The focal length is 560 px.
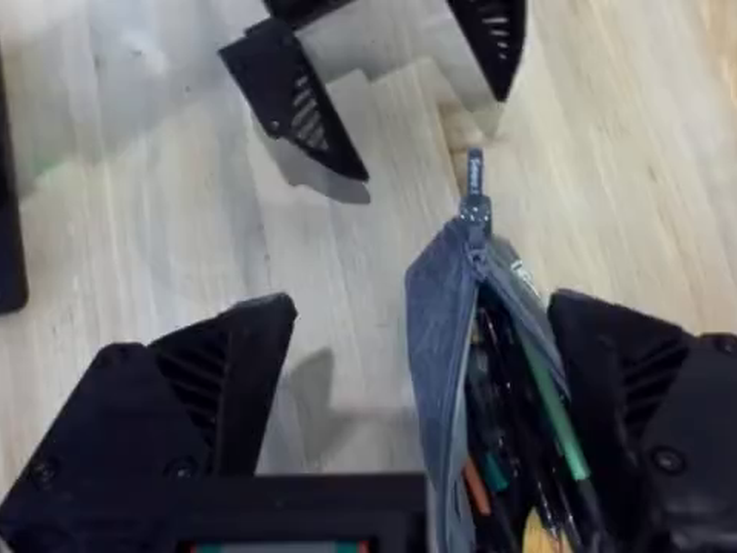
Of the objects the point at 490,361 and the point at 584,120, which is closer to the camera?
the point at 490,361

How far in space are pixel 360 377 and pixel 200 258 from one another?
0.431 ft

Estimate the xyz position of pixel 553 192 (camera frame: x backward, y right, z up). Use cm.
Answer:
(-39.4, 13.3, 6.0)

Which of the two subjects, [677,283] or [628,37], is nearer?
[677,283]

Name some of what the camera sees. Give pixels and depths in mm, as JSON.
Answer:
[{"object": "bag", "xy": [461, 329], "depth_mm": 291}]

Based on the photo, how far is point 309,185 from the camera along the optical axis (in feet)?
1.29

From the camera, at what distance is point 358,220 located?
0.39m

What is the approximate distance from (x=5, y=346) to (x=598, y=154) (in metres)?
0.42

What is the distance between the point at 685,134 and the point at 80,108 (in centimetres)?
43.5

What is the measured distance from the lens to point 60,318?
37.5 centimetres

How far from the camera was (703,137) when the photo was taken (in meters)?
0.40

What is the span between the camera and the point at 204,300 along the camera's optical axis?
0.38 m

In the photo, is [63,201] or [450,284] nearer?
[450,284]

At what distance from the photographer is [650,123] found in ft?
1.33

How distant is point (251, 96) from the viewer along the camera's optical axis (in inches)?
12.15

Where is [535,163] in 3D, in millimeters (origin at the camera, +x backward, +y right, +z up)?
(-398, 121, 82)

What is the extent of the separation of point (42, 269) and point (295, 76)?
0.21m

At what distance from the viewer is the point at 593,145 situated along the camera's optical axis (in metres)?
0.40
